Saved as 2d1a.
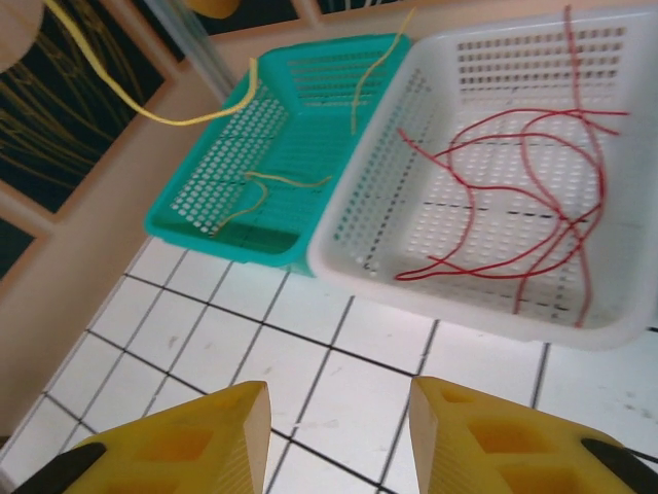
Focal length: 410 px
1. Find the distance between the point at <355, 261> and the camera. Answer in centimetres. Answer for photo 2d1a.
42.0
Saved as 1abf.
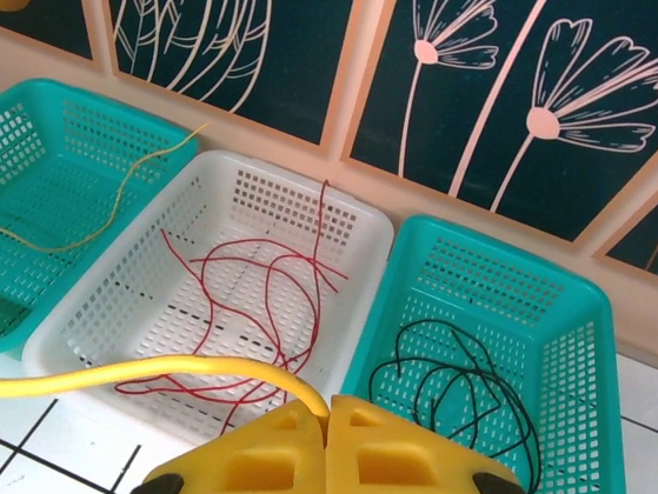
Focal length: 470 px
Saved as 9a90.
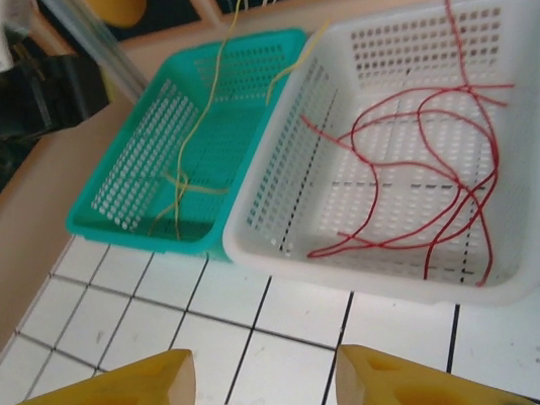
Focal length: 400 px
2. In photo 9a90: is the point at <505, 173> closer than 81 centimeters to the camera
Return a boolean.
True
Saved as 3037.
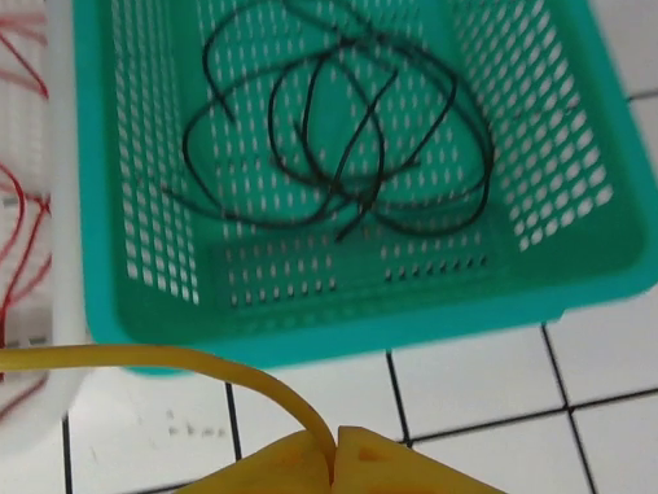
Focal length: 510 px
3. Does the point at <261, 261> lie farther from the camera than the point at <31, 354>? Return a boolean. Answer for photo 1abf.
True
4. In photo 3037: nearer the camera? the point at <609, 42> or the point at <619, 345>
point at <619, 345>
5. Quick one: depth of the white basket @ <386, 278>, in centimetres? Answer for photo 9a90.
29.9
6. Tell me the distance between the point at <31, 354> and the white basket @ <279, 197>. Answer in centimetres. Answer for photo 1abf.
32.7
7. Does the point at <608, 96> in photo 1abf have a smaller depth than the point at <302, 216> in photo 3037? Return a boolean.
False
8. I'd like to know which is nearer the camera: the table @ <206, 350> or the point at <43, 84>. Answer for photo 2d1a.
table @ <206, 350>
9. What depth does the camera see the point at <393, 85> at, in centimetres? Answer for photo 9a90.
54.4
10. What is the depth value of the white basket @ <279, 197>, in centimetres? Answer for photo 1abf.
59.8
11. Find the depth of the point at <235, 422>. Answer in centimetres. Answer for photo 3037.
30.0
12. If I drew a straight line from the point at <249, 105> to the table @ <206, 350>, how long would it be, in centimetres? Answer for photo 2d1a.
36.5
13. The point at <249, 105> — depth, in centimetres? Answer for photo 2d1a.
61.9
